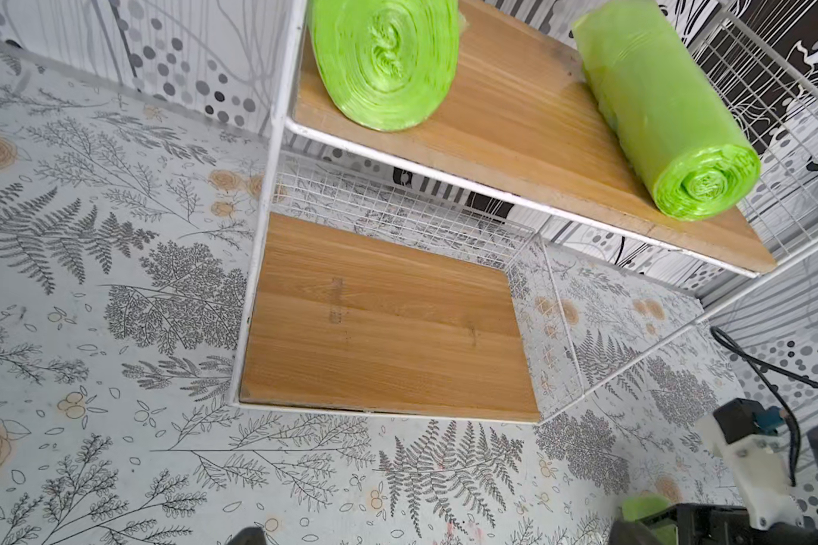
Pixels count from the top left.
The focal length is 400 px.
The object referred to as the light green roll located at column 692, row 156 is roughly 5.7 inches long.
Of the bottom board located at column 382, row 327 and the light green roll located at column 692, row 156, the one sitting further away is the bottom board.
